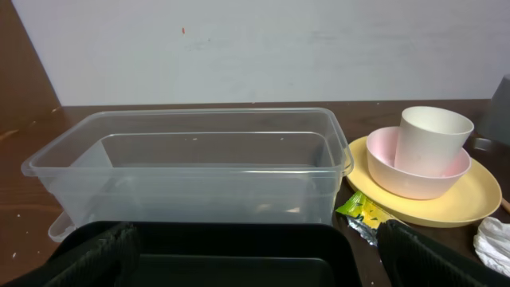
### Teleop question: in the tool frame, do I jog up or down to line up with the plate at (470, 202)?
down

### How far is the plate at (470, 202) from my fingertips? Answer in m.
approximately 0.332 m

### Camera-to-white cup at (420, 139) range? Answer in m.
approximately 0.299 m

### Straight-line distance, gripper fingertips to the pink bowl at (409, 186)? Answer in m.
approximately 0.278 m

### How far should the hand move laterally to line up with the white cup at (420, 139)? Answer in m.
right: 0.191 m

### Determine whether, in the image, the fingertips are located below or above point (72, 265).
above

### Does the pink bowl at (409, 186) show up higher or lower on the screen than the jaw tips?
higher

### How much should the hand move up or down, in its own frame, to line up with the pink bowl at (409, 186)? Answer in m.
down: 0.106 m

